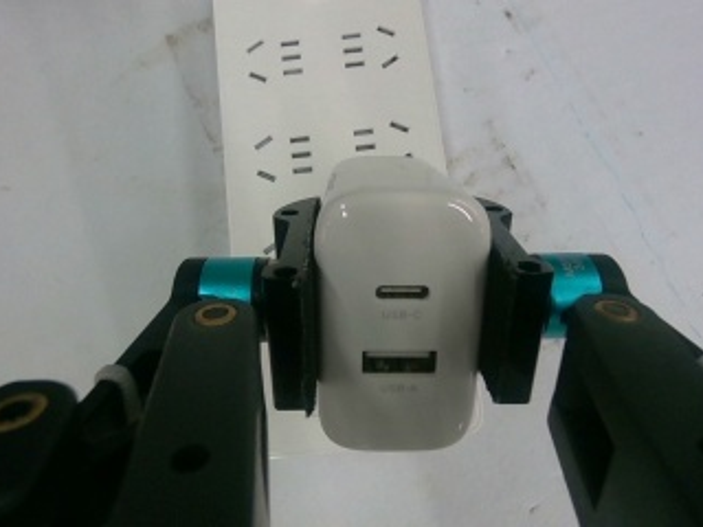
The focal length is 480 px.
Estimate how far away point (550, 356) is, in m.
0.199
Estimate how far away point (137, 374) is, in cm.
7.6
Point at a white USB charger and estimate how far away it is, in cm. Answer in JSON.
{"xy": [400, 299], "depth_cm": 9.4}
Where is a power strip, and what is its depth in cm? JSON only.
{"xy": [324, 99], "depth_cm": 18.3}
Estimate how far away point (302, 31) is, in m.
0.188
